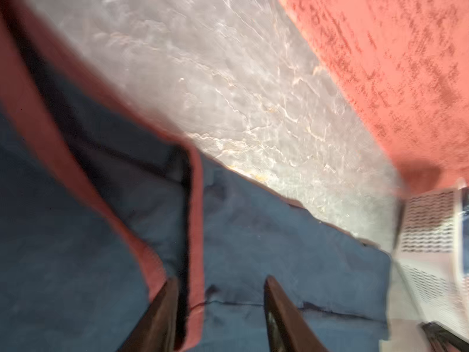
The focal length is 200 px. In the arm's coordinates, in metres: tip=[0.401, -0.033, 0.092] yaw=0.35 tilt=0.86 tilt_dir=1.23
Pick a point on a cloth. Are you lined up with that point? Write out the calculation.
Cloth: pixel (56, 243)
Spot straight below the gripper: (158, 256)
Offset right in the picture ≈ -0.066 m
Offset up in the picture ≈ 0.015 m
Picture right, in the arm's axes = (cos(yaw), sin(yaw)) = (cos(0.35), sin(0.35)) = (0.939, 0.343)
Picture up, in the arm's axes = (-sin(yaw), cos(yaw)) = (-0.343, 0.939)
Move = offset right · picture right + offset up · picture up = -0.066 · (0.939, 0.343) + 0.015 · (-0.343, 0.939) = (-0.067, -0.009) m
New position = tip + move = (0.401, -0.033) + (-0.067, -0.009) = (0.334, -0.042) m
Length of the move = √((-0.067)² + (-0.009)²) = 0.068 m
Lined up (within 0.02 m)? 0.068 ≥ 0.02, so no
